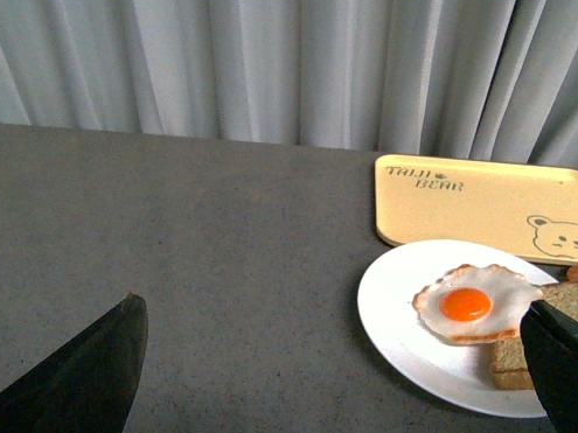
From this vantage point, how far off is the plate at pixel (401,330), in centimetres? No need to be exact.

41

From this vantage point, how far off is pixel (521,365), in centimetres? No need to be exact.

36

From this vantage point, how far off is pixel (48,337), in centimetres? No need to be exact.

40

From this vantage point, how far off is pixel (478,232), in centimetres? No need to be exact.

56

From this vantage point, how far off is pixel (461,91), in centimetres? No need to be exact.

69

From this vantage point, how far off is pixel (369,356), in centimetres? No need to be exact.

39

